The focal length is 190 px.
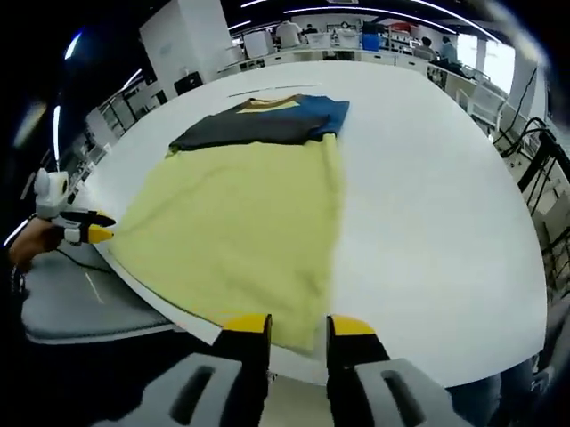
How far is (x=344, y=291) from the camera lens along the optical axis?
12.6 cm

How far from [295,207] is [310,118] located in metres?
0.180

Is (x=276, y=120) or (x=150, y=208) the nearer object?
(x=150, y=208)

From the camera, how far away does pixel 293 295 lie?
0.427 feet

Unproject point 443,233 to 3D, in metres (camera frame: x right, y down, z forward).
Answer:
(0.137, 0.005, 0.132)

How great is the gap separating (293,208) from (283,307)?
0.089 m

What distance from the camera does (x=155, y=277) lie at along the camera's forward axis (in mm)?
157

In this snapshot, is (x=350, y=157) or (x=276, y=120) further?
(x=276, y=120)

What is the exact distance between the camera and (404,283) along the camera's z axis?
0.119 meters

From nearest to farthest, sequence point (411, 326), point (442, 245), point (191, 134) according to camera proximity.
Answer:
point (411, 326) → point (442, 245) → point (191, 134)

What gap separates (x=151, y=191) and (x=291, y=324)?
0.304 metres

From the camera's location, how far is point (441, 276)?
0.373 ft

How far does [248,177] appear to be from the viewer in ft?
0.690

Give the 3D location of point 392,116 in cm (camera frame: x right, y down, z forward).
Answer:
(17.1, -19.5, 25.3)

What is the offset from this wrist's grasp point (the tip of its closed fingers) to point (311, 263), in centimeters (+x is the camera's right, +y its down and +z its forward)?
(0.2, -2.8, 1.4)

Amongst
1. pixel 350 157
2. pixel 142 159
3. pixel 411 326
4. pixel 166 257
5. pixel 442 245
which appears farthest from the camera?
pixel 142 159

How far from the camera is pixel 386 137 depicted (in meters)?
0.219

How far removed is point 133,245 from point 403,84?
759 mm

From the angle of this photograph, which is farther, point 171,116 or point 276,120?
point 171,116

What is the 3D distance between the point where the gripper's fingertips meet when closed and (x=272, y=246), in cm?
5.7

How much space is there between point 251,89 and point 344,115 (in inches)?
16.16

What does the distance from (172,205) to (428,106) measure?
0.545 meters

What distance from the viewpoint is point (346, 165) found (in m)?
0.196

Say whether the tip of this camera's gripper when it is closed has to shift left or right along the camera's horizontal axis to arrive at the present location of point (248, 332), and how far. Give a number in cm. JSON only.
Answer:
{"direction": "left", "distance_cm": 3.5}

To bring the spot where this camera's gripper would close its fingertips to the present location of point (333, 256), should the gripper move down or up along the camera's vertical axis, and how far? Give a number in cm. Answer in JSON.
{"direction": "up", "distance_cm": 3.3}

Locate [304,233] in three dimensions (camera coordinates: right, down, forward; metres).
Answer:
(0.008, 0.004, 0.157)

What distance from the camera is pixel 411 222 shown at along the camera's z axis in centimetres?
14.5
